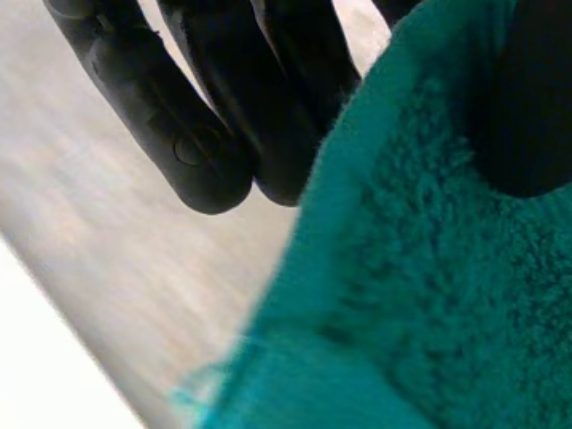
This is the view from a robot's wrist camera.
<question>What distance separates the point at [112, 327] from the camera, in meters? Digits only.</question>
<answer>0.678</answer>
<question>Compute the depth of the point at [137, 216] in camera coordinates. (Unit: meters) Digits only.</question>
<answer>0.694</answer>
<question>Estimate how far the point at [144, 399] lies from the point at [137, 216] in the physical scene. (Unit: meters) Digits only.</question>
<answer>0.191</answer>
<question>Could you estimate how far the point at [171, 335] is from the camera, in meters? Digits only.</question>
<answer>0.636</answer>
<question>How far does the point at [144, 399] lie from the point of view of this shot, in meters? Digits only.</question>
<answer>0.635</answer>
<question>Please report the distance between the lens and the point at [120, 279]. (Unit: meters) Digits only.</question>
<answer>0.685</answer>
